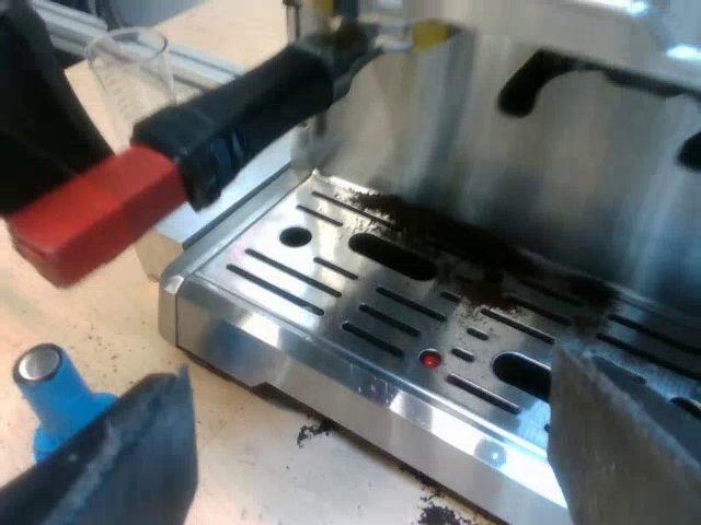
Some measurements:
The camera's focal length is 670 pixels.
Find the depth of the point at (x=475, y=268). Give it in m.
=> 0.37
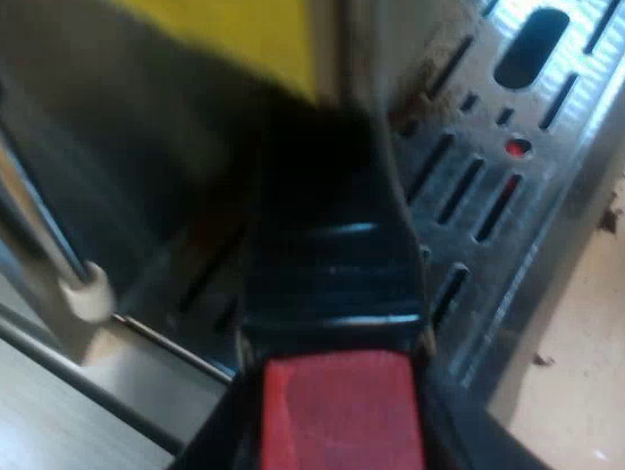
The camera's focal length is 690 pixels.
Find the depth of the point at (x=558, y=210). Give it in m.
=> 0.26
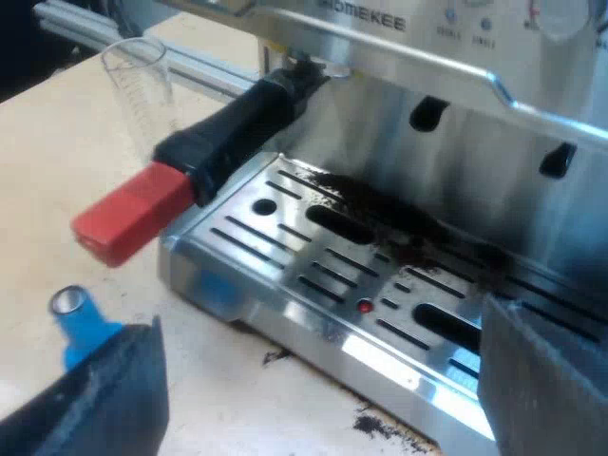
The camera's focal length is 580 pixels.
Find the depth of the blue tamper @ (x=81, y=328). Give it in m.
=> 0.36
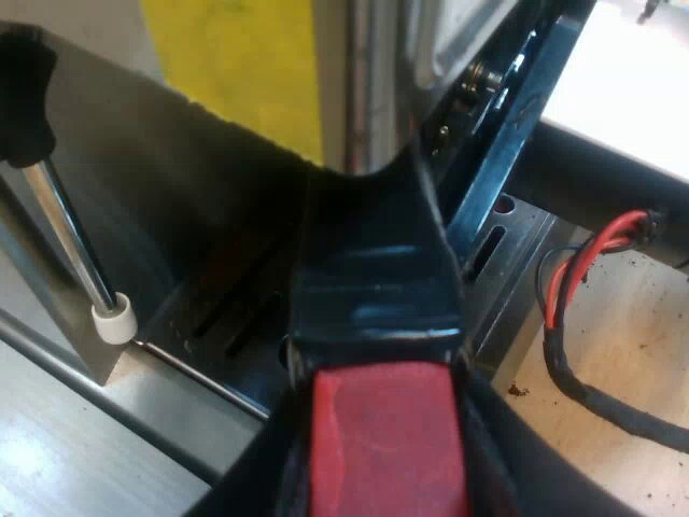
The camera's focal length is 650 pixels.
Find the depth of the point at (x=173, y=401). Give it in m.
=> 0.24
